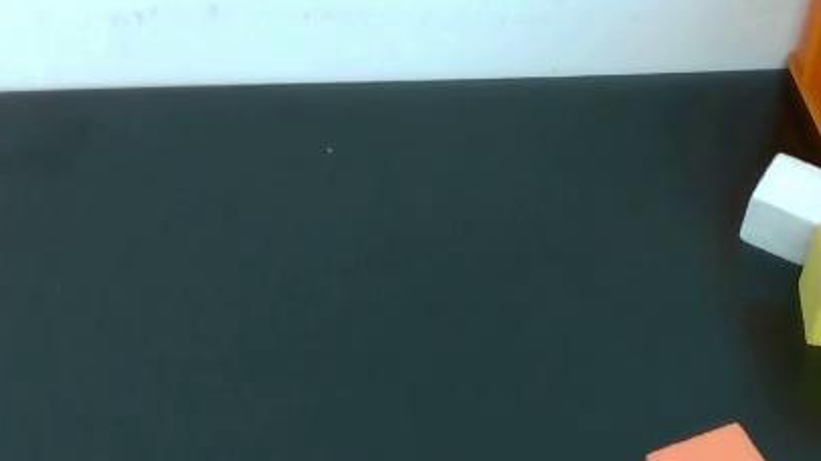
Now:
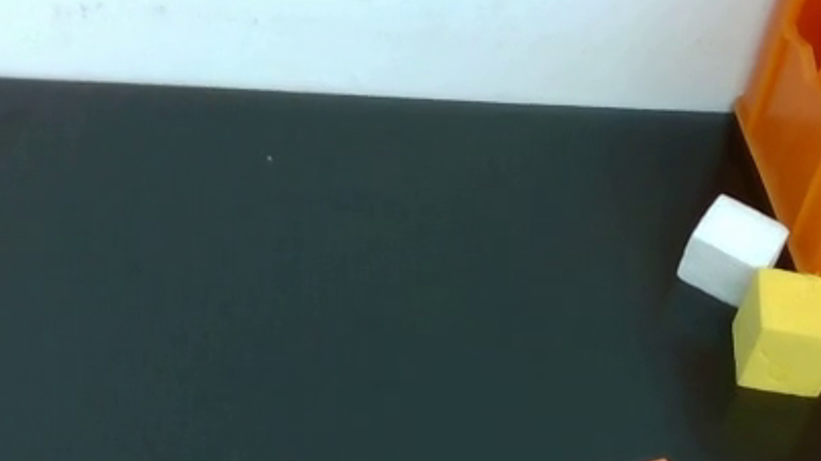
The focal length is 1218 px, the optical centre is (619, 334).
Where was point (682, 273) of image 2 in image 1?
[744, 236]
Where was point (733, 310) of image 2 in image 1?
[798, 269]
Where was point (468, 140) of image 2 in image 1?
[522, 117]
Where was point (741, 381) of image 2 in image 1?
[810, 339]
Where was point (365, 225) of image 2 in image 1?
[426, 209]
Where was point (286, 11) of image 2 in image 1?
[334, 2]
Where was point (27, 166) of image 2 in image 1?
[97, 175]
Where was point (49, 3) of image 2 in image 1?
[105, 12]
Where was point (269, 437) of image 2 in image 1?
[348, 424]
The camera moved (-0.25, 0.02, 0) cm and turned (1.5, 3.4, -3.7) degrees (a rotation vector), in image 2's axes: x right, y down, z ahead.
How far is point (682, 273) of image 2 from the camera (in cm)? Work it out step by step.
In image 1: (744, 236)
Lens distortion: small
Corrected for the turn = (744, 236) rotated by (-1.5, -3.4, 3.7) degrees = (676, 274)
Parallax in x = 676 - 682 = -6 px, too small to triangulate
Depth by eye ≈ 57.0 cm
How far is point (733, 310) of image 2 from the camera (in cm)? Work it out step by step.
In image 1: (798, 269)
Lens distortion: small
Corrected for the turn = (798, 269) rotated by (-1.5, -3.4, 3.7) degrees = (727, 311)
Parallax in x = 727 - 733 = -6 px, too small to triangulate
Depth by eye ≈ 56.4 cm
